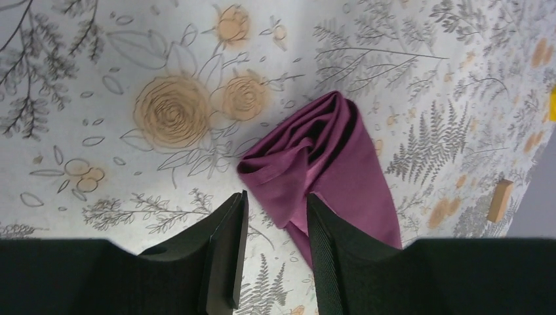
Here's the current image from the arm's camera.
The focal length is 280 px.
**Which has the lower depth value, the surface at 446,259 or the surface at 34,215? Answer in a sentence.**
The nearer to the camera, of the surface at 446,259 and the surface at 34,215, is the surface at 446,259.

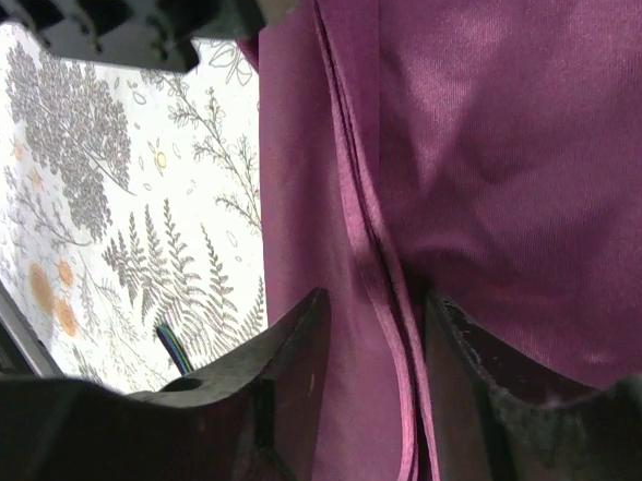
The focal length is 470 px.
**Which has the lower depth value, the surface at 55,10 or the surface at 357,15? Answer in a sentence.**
The nearer to the camera, of the surface at 55,10 and the surface at 357,15, is the surface at 55,10.

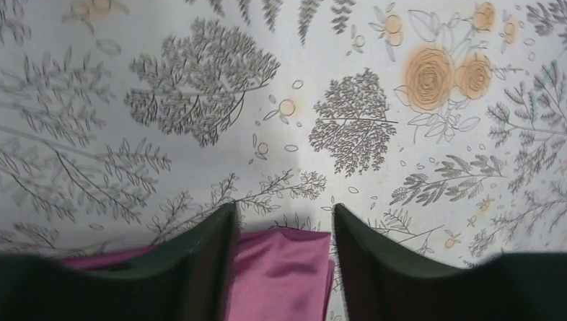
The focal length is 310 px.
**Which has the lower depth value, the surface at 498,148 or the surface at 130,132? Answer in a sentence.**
The nearer to the camera, of the surface at 498,148 and the surface at 130,132, is the surface at 130,132.

